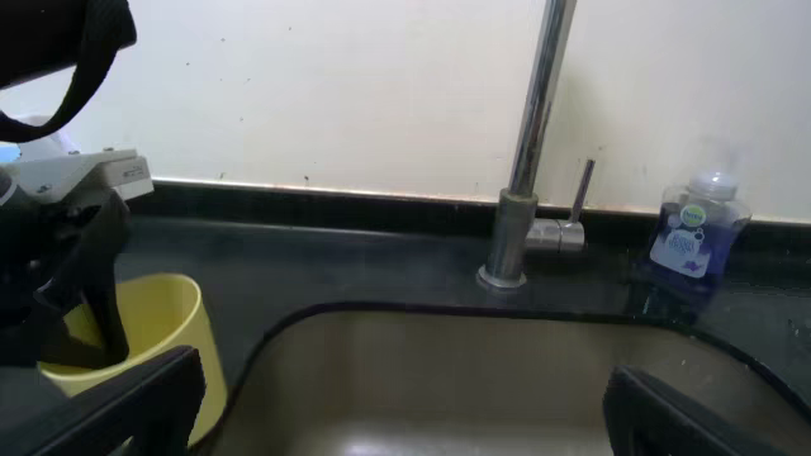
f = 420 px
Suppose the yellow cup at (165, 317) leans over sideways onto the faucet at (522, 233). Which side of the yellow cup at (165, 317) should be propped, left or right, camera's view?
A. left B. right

B

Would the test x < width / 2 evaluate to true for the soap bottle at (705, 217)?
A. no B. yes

A

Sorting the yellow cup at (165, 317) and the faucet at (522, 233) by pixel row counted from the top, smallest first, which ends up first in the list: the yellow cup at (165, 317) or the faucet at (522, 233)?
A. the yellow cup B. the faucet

B

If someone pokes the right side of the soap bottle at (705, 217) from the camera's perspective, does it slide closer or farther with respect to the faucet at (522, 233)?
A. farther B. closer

B

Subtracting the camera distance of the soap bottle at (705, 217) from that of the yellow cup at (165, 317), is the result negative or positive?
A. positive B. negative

B

